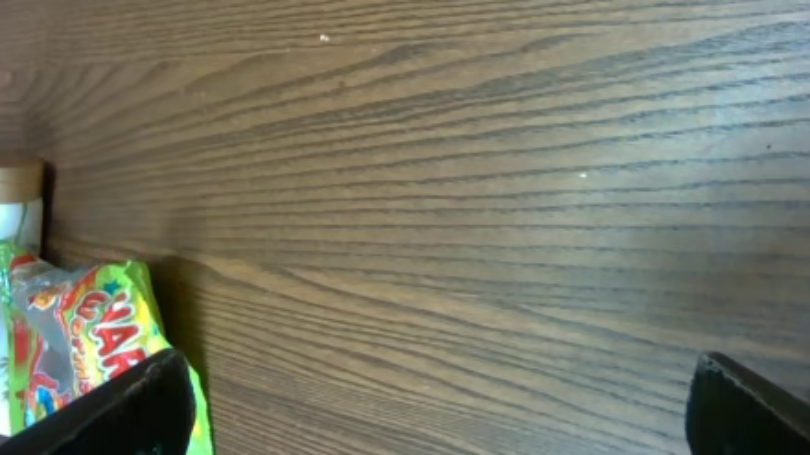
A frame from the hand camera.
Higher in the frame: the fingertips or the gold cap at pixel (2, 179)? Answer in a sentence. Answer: In the frame, the gold cap at pixel (2, 179) appears higher than the fingertips.
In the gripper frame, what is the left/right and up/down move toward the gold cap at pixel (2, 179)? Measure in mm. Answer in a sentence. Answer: Aligning the claw with the gold cap at pixel (2, 179) in the gripper frame takes 301 mm to the left and 107 mm down.
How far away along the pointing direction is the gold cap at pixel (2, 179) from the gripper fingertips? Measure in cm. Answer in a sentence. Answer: The approach-axis offset between the TCP and the gold cap at pixel (2, 179) is 29.3 cm.
